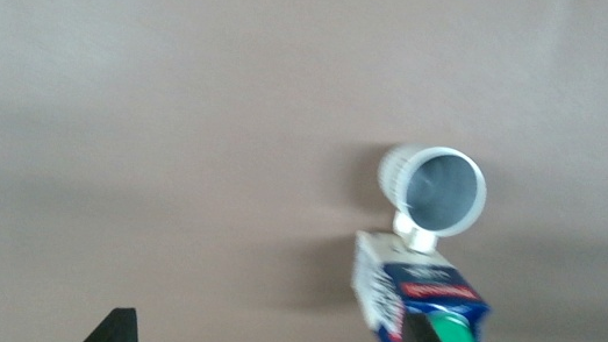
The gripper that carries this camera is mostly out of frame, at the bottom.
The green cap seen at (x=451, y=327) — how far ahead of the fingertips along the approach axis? 16.7 centimetres
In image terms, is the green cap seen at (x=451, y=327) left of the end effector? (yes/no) no
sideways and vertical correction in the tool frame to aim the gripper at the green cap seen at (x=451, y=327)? right by 12.5 centimetres, then down by 7.4 centimetres
